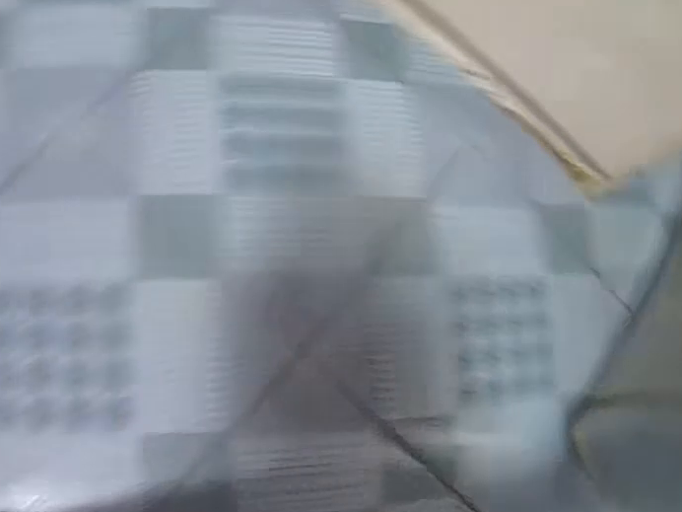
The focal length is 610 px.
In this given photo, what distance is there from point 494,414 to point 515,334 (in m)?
0.089

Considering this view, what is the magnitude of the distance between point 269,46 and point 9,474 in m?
0.492

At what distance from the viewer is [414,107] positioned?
64.1cm

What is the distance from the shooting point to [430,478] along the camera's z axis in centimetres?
55.9

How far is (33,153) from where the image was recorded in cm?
51.4

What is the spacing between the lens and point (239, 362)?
0.529 metres

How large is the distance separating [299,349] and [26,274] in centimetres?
26.0

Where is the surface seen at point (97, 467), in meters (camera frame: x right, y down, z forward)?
(-0.200, 0.179, 0.459)

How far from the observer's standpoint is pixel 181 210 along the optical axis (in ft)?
1.790

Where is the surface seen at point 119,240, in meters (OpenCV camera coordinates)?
(-0.199, -0.015, 0.524)

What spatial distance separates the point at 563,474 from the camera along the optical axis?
60.4 cm

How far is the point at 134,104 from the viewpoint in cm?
56.2

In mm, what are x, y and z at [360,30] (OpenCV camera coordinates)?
(27, -250, 646)

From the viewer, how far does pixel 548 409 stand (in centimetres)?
62.8

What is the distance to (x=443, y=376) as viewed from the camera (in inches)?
23.32
